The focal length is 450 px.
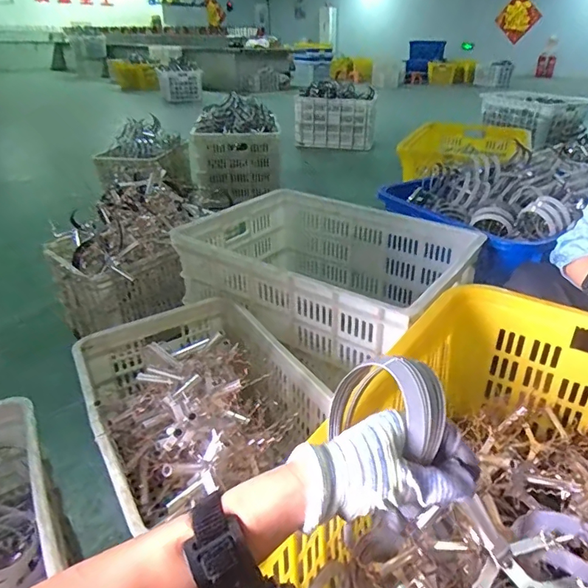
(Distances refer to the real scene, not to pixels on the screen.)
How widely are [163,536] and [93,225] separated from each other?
3.960 feet

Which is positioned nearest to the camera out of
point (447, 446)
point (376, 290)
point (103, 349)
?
point (447, 446)

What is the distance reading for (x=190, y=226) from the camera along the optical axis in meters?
1.240

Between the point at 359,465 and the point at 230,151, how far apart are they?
2.349m

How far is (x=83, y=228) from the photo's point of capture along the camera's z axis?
4.436 feet

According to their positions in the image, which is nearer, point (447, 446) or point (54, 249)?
point (447, 446)

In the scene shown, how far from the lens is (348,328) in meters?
0.938

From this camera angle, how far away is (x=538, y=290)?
91.2 cm

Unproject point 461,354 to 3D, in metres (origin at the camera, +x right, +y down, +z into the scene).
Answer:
(0.367, 0.132, 0.980)

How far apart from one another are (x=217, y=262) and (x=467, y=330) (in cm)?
60.9

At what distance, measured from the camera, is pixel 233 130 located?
2.483m

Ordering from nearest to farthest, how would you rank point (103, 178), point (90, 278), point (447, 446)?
point (447, 446) → point (90, 278) → point (103, 178)

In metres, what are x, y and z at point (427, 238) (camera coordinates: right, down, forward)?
(0.378, -0.157, 1.258)

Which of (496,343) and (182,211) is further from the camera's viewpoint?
(182,211)

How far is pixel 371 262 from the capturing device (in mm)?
1408

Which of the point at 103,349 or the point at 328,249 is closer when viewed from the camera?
the point at 103,349

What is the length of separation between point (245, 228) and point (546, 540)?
121.5 cm

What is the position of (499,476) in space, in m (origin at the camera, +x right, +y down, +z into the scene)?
(0.346, 0.306, 0.761)

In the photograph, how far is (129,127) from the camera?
8.278 feet

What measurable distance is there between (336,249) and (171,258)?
51.1 centimetres

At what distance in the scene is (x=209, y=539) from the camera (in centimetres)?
28.7

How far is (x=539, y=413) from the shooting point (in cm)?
92.0

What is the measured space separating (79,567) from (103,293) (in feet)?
3.651
